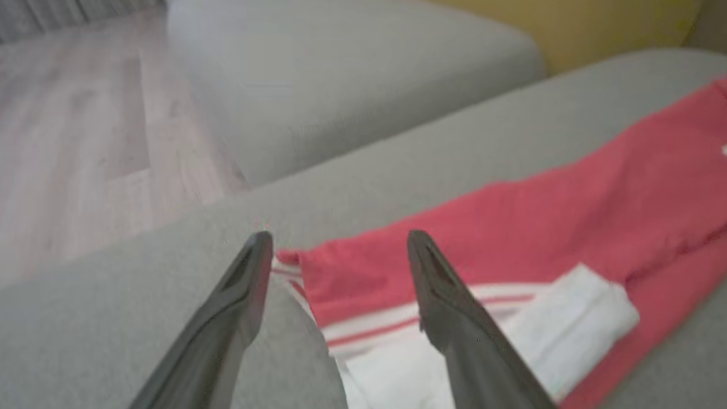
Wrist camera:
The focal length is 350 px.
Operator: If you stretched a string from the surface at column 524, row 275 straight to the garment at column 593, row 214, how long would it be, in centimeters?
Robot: About 6.6 centimeters
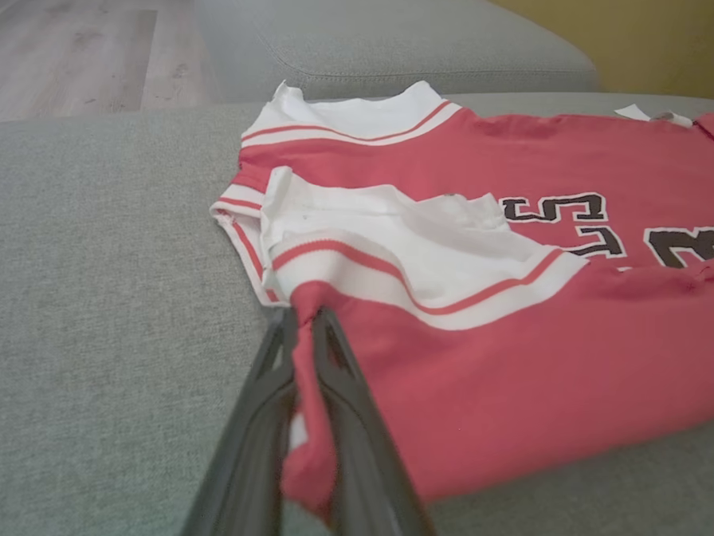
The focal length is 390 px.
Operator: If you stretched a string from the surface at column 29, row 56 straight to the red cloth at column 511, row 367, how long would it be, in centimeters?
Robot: About 181.9 centimeters
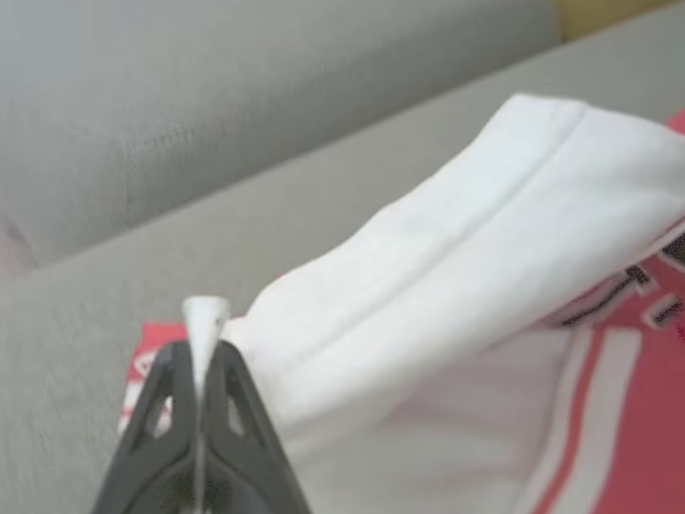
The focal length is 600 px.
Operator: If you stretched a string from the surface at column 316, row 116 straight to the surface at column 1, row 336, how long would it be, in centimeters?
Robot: About 34.6 centimeters
